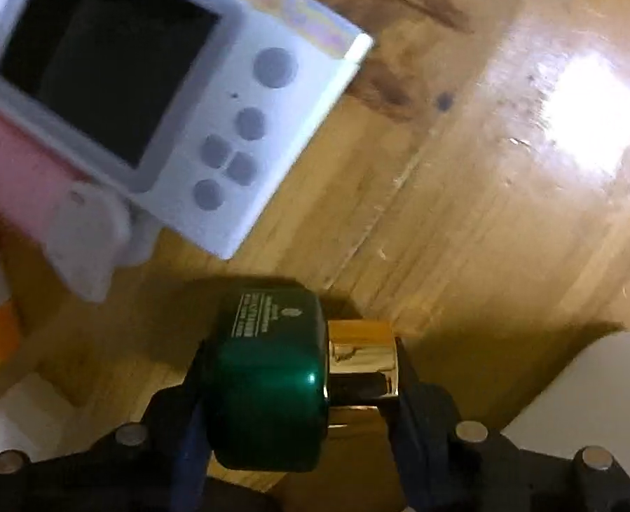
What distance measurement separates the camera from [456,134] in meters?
0.10

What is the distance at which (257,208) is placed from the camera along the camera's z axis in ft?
0.29

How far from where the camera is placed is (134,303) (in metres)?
0.12

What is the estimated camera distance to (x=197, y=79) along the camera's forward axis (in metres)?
0.08

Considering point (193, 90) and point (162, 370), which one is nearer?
point (193, 90)

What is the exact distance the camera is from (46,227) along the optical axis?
0.292 feet

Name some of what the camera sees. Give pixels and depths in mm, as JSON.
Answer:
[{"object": "round wooden table", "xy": [540, 38], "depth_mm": 92}, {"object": "green bottle", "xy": [267, 388], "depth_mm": 88}]

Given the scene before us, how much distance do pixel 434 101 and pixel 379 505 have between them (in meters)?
0.15

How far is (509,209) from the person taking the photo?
0.359 ft

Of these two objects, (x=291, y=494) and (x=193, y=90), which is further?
(x=291, y=494)

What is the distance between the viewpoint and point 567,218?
0.11 meters

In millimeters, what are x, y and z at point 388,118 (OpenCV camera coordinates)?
(18, -34, 102)

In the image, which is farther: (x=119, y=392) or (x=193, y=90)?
(x=119, y=392)

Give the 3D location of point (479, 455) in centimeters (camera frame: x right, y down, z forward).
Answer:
(3.1, 3.8, 7.1)

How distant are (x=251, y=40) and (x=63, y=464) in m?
0.09

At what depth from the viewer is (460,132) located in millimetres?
103

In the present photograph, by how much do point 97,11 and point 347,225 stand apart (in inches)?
3.16
